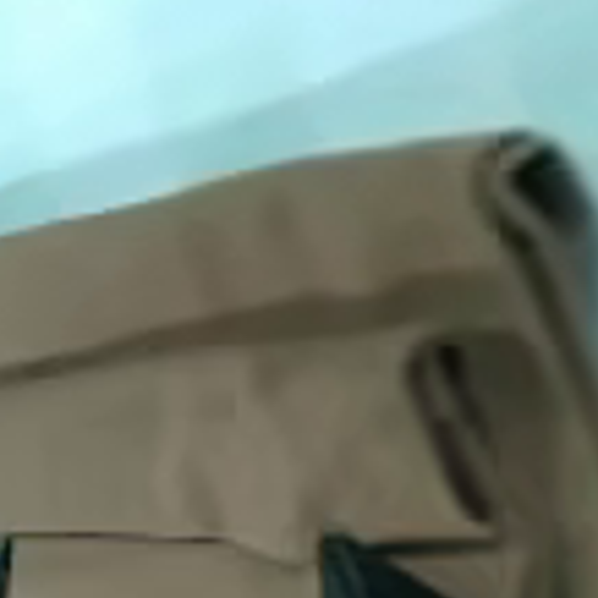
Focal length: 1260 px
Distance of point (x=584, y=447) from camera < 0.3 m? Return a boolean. true
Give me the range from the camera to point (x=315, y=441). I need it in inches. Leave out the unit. 9.2
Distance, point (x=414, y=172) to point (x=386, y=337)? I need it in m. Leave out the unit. 0.029
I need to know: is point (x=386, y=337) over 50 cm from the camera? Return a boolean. false
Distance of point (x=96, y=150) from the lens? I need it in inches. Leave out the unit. 10.4
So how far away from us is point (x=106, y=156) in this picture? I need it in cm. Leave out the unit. 26.2
